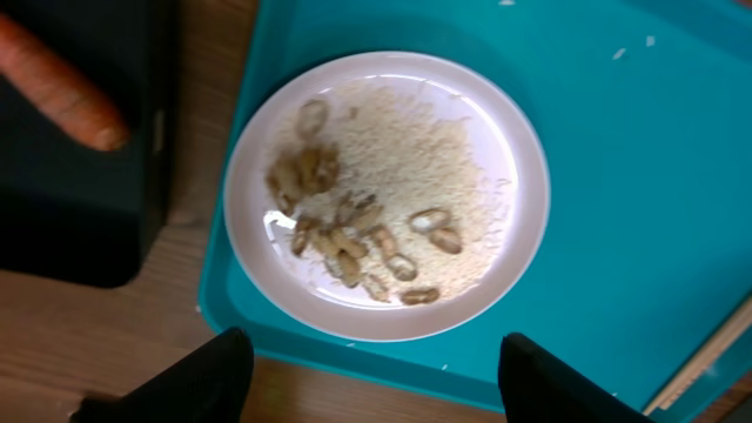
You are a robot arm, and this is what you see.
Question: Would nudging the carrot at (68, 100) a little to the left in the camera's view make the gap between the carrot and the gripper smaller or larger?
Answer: larger

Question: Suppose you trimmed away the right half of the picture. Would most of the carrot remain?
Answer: yes

